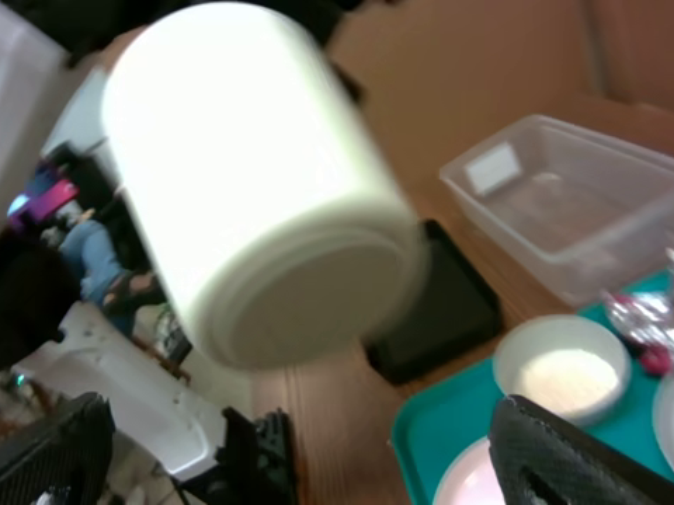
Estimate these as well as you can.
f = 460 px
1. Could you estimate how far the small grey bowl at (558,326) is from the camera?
approximately 51.3 cm
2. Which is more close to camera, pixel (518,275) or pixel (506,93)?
pixel (518,275)
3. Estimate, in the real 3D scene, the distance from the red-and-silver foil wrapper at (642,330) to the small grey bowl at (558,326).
approximately 7.5 cm
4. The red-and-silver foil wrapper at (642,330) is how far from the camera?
approximately 46.7 cm
